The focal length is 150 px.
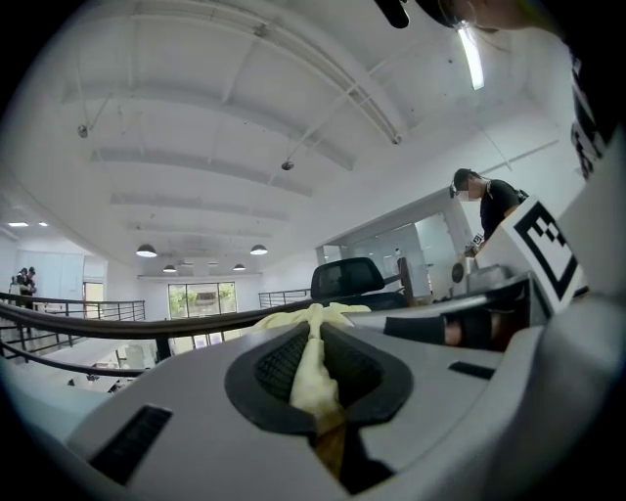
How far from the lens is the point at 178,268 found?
4790 mm

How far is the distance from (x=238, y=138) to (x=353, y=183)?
263.2cm

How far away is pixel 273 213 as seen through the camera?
4.852 m

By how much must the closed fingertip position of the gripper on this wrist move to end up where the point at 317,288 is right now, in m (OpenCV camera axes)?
(0.023, 0.144, 0.595)

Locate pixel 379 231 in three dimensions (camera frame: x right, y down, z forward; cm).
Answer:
(226.3, -55.4, 463.2)

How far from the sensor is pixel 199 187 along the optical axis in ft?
9.940

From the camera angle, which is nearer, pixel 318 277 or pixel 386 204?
pixel 318 277

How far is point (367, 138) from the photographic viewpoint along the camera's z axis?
2.502 m

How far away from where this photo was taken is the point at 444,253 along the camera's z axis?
3.276 m

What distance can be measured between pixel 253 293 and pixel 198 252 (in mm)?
2941

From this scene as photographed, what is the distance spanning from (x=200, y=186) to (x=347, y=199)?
145.51 inches

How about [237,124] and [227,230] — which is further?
[227,230]

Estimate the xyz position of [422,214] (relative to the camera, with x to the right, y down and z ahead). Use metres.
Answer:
(3.264, -0.979, 3.683)

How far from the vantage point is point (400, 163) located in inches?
93.69

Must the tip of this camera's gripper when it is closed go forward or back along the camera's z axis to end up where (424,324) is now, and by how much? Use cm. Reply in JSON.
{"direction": "back", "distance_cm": 4.6}

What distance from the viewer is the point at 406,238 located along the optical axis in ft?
13.432

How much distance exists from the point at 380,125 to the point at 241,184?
3.312 metres

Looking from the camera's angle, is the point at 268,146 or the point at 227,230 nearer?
the point at 268,146

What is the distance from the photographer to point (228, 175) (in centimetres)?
284.5

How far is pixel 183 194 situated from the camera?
3038 mm

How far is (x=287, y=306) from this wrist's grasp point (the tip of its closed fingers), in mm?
779

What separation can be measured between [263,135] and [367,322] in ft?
10.363

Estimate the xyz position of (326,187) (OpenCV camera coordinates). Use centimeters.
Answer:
(41.8, -168.0, 388.9)

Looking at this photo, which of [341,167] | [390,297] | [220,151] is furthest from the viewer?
[341,167]

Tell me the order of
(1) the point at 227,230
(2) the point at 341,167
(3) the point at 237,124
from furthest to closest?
(1) the point at 227,230, (2) the point at 341,167, (3) the point at 237,124

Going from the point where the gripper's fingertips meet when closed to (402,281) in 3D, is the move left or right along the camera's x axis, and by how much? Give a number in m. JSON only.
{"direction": "right", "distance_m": 1.560}

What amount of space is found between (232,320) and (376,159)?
360.5 cm
